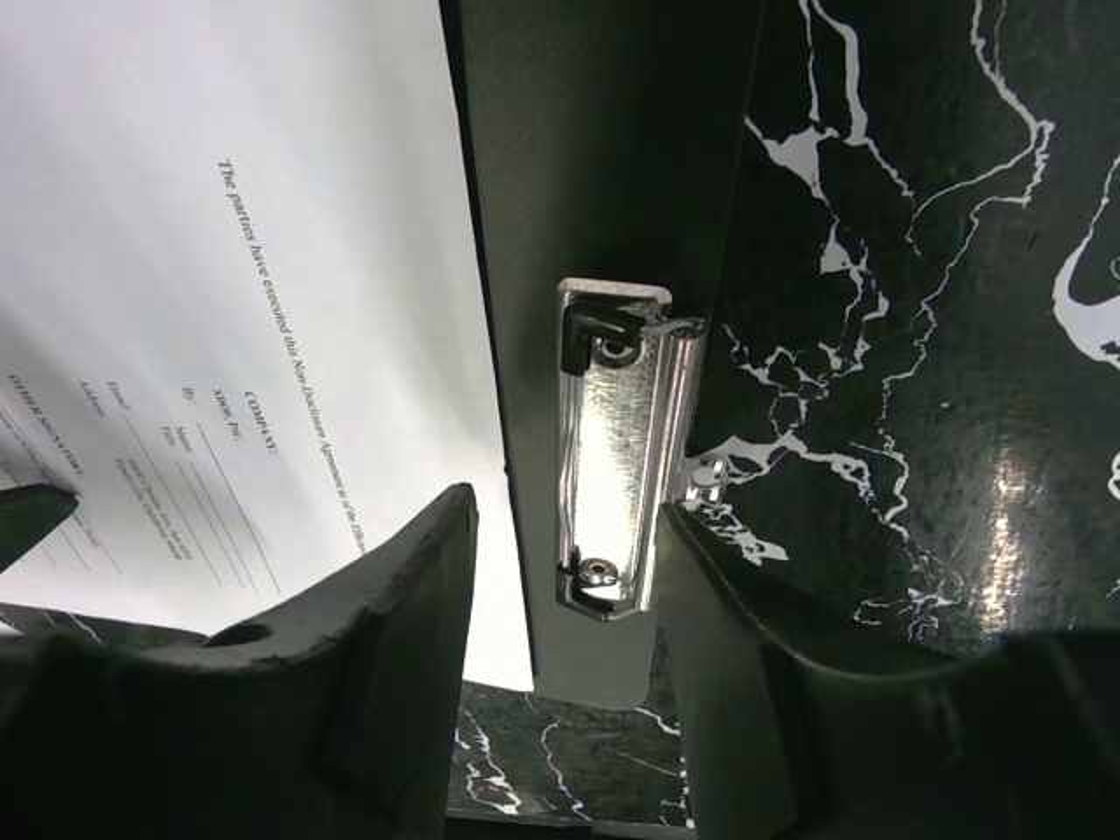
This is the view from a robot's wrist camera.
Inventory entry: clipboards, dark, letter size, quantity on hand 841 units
1. will need to grip the shiny metal clip at pixel (622, 455), how wide is it
Measure in m.
About 0.029 meters
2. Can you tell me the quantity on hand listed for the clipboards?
The quantity on hand listed is 841 units.
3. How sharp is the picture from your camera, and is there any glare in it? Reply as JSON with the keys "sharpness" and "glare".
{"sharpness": "somewhat soft, with the smaller print hard to read", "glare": true}
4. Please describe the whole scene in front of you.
A dark clipboard with a silver clip lies on a black surface with white marble-like veins. A white printed page with signature lines lies to the left of the clip, not held under it. Dark gripper fingers reach in from the bottom of the view.
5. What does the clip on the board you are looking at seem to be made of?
It seems to be made of shiny metal, with dark pieces on its corners.
